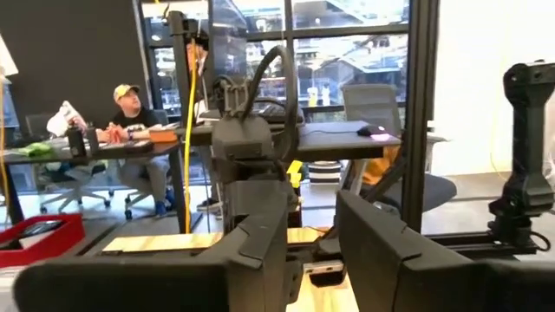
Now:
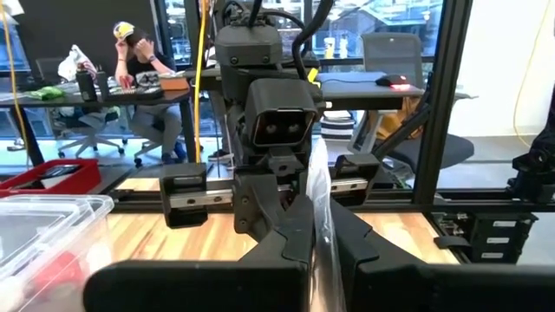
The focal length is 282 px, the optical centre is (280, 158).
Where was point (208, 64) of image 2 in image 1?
[198, 121]
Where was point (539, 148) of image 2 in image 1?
[510, 194]
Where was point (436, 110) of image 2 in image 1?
[412, 164]
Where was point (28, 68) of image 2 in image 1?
[16, 124]
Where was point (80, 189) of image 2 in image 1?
[61, 247]
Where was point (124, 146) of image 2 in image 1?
[110, 198]
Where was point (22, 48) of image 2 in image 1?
[12, 106]
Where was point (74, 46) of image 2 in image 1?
[65, 102]
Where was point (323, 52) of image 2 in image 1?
[308, 98]
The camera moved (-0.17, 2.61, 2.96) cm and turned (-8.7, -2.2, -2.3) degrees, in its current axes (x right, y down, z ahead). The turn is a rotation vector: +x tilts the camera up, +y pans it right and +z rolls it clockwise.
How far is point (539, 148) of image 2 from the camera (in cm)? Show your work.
Match in image 1: (510, 194)
Lens distortion: small
With the camera's turn undone = (510, 194) rotated by (8.7, 2.2, 2.3) degrees = (525, 161)
Disparity in x = 525 − 539 = -14 px
Pixels from centre = 525 − 280 = 245 px
Depth = (focal length × move right − pixels from centre × move ahead) / disparity = (282 × (-0.17) − 245 × 2.96) / (-14) = (-47.94 − 725.2) / (-14) = -773.14 / (-14) = 55.2 cm
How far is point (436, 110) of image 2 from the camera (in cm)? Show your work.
Match in image 1: (412, 164)
Lens distortion: small
With the camera's turn undone = (412, 164) rotated by (8.7, 2.2, 2.3) degrees = (427, 126)
Disparity in y = 126 − 110 = 16 px
Pixels from centre = 126 − 158 = -32 px
Depth = (focal length × move down − pixels from centre × move ahead) / disparity = (282 × 2.61 − (-32) × 2.96) / 16 = (736.02 − (-94.72)) / 16 = 830.74 / 16 = 51.9 cm
